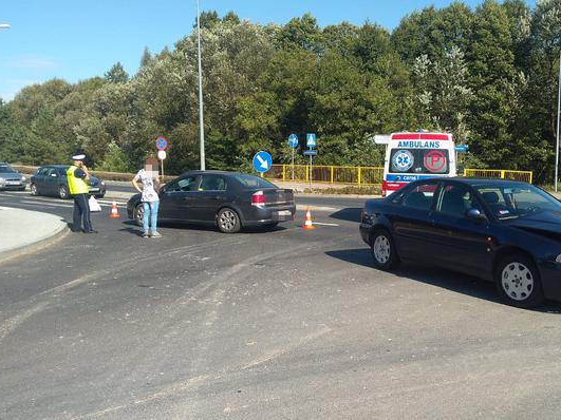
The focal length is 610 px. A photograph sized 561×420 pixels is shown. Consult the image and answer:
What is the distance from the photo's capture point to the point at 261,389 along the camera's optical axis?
4.66 meters

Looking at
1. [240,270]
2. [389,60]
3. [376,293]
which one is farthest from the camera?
[389,60]

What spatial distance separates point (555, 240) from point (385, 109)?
1416 inches

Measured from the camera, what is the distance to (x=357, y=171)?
121ft

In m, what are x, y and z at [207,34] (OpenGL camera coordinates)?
(-6.00, 14.51, -50.51)

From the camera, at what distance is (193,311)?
7105mm

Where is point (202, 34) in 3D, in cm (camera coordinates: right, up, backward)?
(-651, 1467, -5106)

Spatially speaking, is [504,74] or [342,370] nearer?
[342,370]

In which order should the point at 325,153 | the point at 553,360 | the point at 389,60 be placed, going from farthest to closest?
the point at 389,60
the point at 325,153
the point at 553,360

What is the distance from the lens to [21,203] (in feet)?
79.8

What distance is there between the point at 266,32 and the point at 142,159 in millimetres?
16666

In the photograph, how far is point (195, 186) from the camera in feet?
48.5

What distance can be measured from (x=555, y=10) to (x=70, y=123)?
191ft

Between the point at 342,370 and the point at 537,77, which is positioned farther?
the point at 537,77

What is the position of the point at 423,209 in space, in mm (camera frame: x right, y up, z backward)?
(2051, 8, -8687)

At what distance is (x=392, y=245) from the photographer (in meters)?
9.27

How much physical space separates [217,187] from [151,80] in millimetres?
43022

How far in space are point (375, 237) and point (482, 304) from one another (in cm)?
267

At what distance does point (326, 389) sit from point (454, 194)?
14.6 feet

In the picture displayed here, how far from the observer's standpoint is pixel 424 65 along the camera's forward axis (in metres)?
50.7

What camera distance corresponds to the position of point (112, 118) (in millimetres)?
68560

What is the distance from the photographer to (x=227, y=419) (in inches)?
163

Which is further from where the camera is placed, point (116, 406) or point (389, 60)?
point (389, 60)
